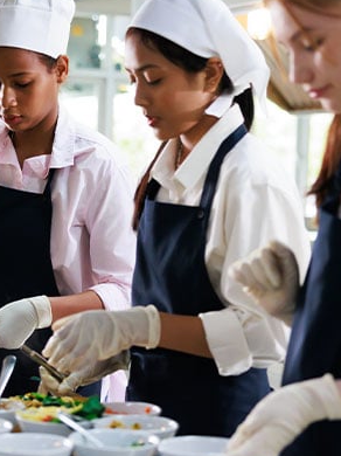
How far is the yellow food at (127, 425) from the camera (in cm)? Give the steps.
Edge pixels: (109, 423), (142, 426)
Real size across the view ≈ 6.0 cm
Apparent size = √((142 - 109)² + (426 - 423)²) = 33 px
Focal length ≈ 1080 px
Depth = focal length · real size / apparent size = 1080 · 6.0 / 33 = 196.4 cm
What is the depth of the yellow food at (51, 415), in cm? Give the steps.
Edge pixels: (16, 413), (72, 413)
Real size across the view ≈ 10.6 cm
Apparent size = 72 - 16 = 56 px
Depth = focal length · real size / apparent size = 1080 · 10.6 / 56 = 204.4 cm
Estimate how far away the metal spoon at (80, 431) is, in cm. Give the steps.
Edge pixels: (57, 412), (101, 447)
Real size across the view ≈ 9.8 cm
Apparent size = √((101 - 57)² + (447 - 412)²) = 56 px
Depth = focal length · real size / apparent size = 1080 · 9.8 / 56 = 189.0 cm
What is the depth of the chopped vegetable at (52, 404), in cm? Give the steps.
Edge pixels: (22, 403), (104, 409)
Real size across the view ≈ 16.0 cm
Apparent size = √((104 - 22)² + (409 - 403)²) = 82 px
Depth = focal length · real size / apparent size = 1080 · 16.0 / 82 = 210.7 cm
